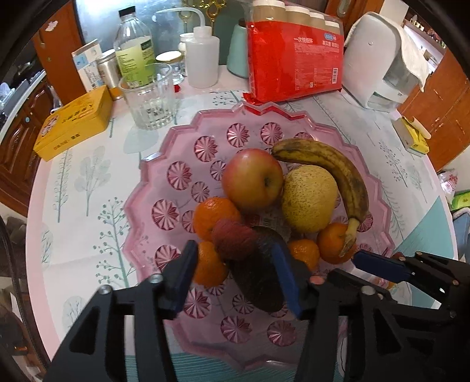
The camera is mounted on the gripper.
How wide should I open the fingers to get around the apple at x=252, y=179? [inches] 2.3 in
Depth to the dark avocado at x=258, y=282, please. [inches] 5.3 in
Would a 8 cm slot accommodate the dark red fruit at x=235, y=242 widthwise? yep
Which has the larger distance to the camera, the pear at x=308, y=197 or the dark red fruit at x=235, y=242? the pear
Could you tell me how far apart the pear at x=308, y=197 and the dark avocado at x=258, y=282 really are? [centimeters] 8.7 cm
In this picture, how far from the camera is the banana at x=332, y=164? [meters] 0.176 m
